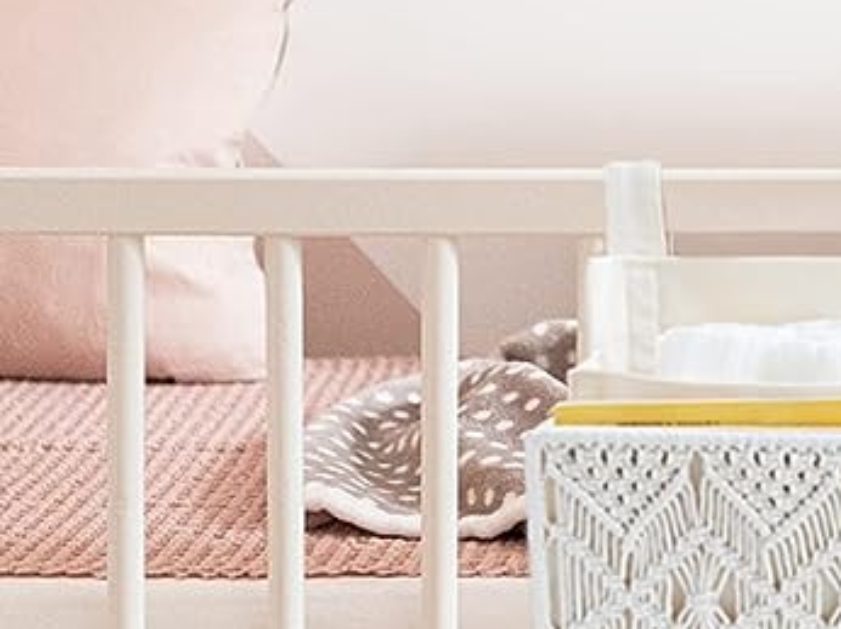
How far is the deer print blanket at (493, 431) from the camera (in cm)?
274.6
